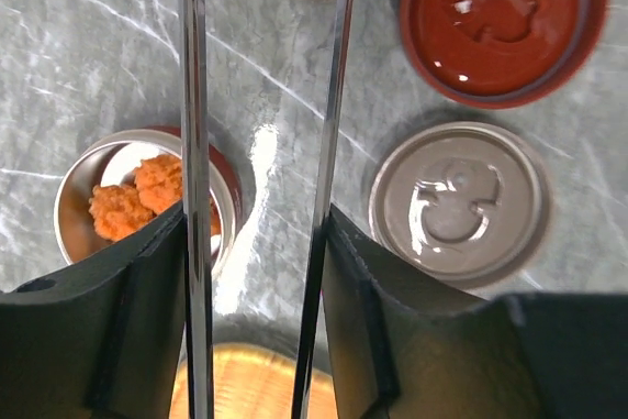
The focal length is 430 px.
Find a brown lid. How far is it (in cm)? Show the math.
Pixel: (460, 196)
Endpoints: (390, 155), (538, 244)
Apparent size = sqrt((538 - 390)^2 + (244 - 155)^2) = 173 px
Physical size: about 11.5 cm
Depth = focal length * physical size / apparent size = 430 * 11.5 / 173 = 28.6 cm
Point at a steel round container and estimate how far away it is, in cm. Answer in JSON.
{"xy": [109, 161], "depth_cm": 29.1}
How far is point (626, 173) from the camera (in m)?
0.279
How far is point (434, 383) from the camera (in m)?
0.050
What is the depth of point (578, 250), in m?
0.292
